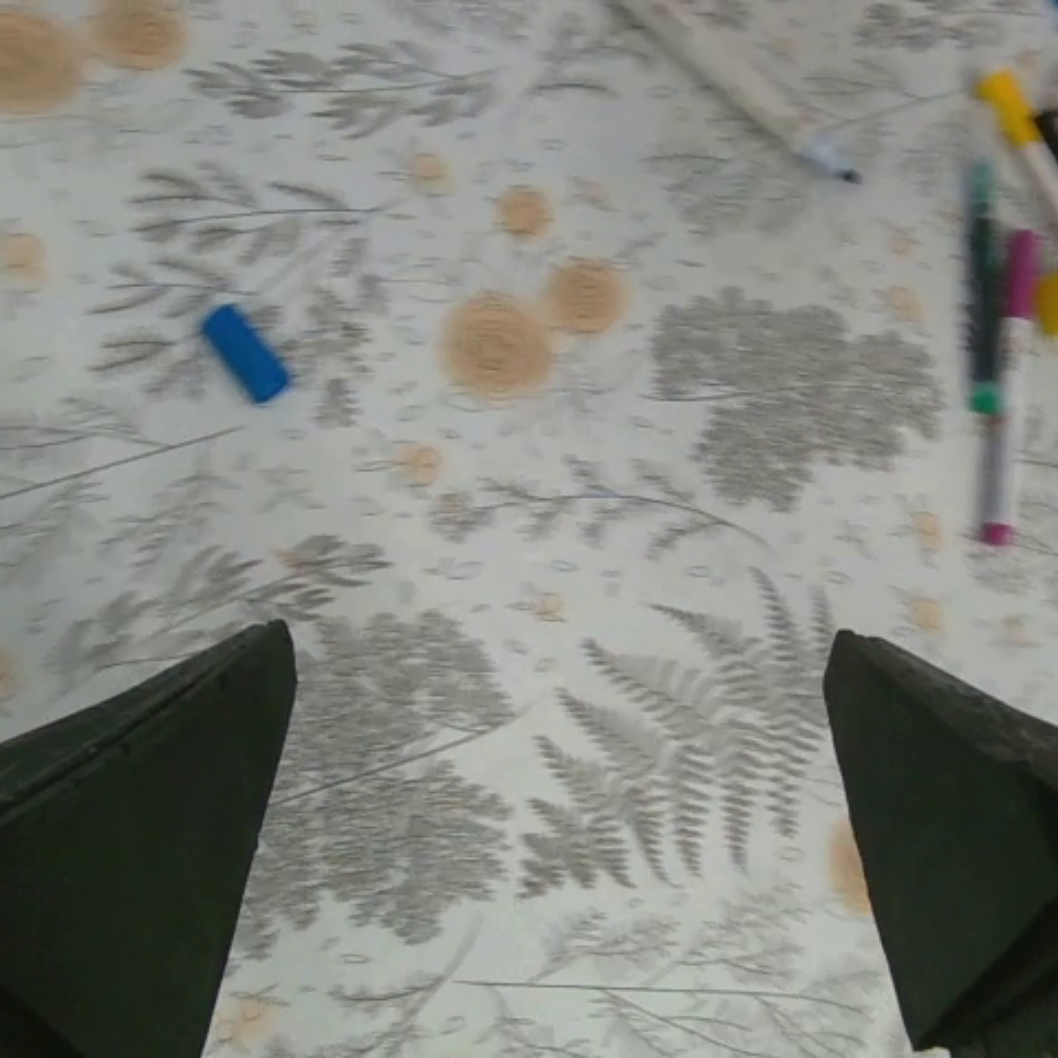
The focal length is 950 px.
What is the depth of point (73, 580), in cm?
29.0
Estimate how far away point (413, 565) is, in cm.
32.2
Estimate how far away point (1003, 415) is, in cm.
40.0
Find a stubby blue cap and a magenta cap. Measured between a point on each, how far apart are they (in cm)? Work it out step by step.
Stubby blue cap: at (261, 373), depth ≈ 30.6 cm
Magenta cap: at (1026, 243), depth ≈ 41.2 cm
Offset across the image ≈ 30.8 cm
Depth offset = 41.2 − 30.6 = 10.6 cm
Distance = √(offset across the image² + depth offset²) = √(30.8² + 10.6²) = 32.6 cm
